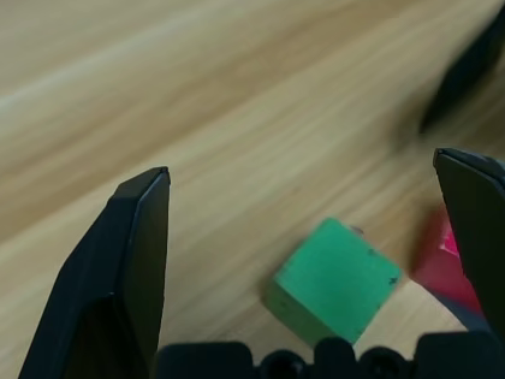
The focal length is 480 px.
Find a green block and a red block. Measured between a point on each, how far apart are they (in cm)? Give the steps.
Green block: pixel (334, 284), depth ≈ 19.4 cm
Red block: pixel (439, 273), depth ≈ 22.1 cm
Gap in the image plane ≈ 5.4 cm
Depth gap = 22.1 - 19.4 = 2.7 cm
Total distance = √(gap in the image plane² + depth gap²) = √(5.4² + 2.7²) = 6.0 cm
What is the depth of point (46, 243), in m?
0.23
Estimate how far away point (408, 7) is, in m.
0.35
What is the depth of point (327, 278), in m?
0.20
